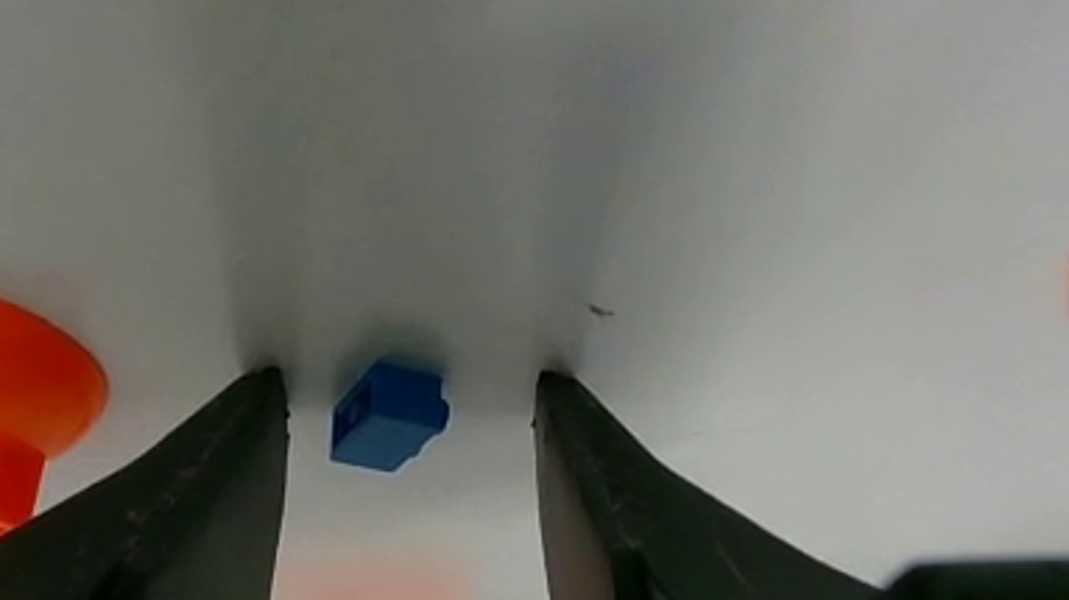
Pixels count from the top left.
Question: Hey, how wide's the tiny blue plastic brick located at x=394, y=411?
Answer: about 12 millimeters

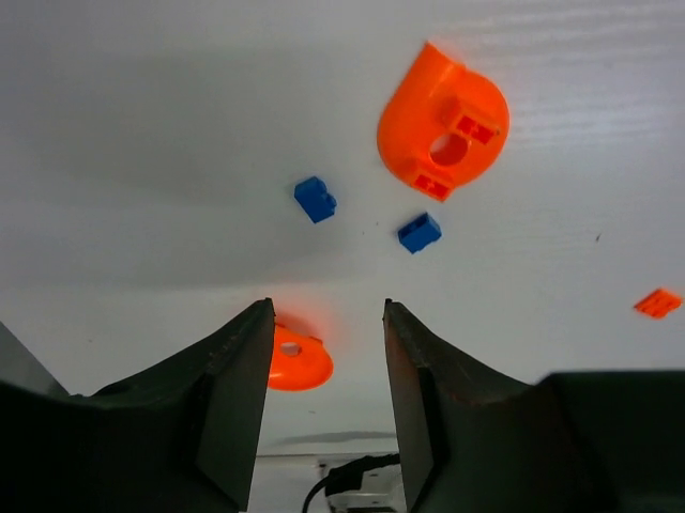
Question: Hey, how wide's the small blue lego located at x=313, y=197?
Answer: about 12 millimeters

